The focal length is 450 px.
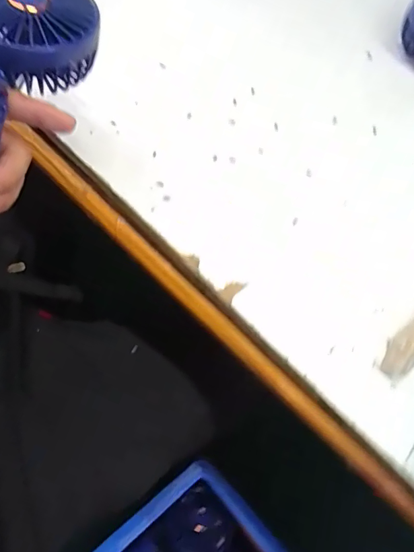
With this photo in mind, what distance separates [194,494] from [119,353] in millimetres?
317

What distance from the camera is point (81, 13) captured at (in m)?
0.276

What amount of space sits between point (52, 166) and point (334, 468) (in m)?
0.667

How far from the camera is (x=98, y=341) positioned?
0.462 m

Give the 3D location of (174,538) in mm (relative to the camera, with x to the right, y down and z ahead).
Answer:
(-49, 348, 602)

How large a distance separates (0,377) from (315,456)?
0.561 metres

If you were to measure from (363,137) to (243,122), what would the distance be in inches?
3.94

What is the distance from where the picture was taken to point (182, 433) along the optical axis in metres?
0.446

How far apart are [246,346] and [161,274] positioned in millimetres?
86

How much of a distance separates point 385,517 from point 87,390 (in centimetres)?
56.1

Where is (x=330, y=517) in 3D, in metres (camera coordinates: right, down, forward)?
(0.195, 0.396, 0.771)

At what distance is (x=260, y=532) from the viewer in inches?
23.22

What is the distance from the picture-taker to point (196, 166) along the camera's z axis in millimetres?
362

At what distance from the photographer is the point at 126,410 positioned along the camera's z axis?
0.449 m

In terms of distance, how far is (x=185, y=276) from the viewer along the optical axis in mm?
338

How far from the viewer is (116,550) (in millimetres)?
576

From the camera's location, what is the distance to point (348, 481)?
0.765m

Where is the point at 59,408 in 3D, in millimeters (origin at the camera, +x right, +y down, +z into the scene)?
(-151, 132, 437)
